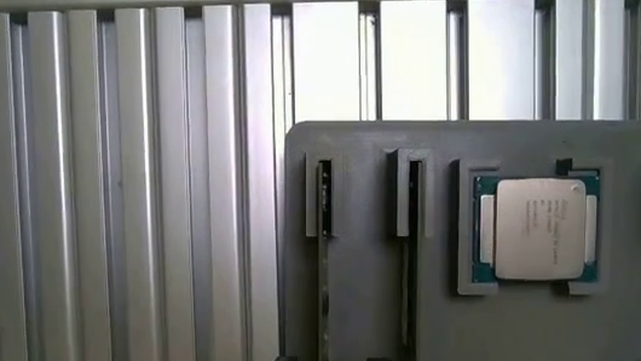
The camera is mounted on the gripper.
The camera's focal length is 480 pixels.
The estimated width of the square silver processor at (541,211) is 1.5 in.
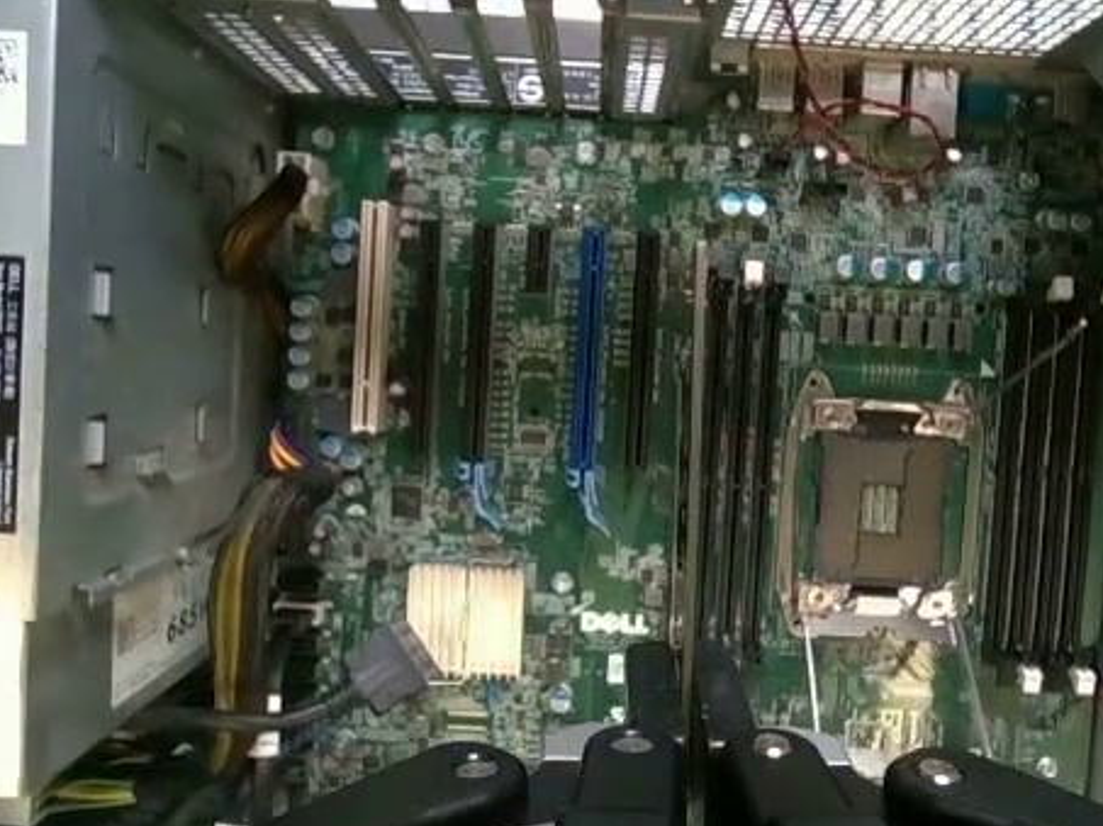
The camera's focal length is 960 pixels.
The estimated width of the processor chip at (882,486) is 1.9 in.
